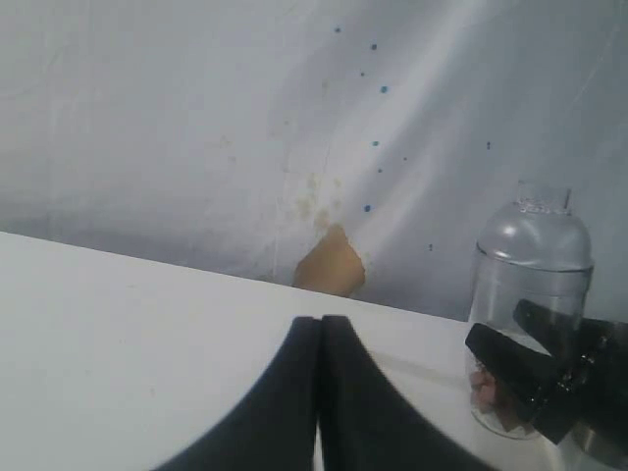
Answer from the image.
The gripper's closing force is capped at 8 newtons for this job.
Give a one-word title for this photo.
Tabletop
Distance of the point located at <530, 270> from the lens in mm? A rough figure will do.
396 mm
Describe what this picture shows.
A clear, rounded container stands on a white surface beside black gripper parts, with a tan object further back against a pale wall dotted with blue.
Looking from the camera, how much further away is pixel <321, 291> than pixel <515, 363> in mm? A rough figure will do.
440 mm
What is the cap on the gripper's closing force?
The closing force is capped at 8 newtons.
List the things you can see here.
There is a clear container with reddish-brown contents, a tan object, black gripper parts, a white surface and a pale wall with blue dots.
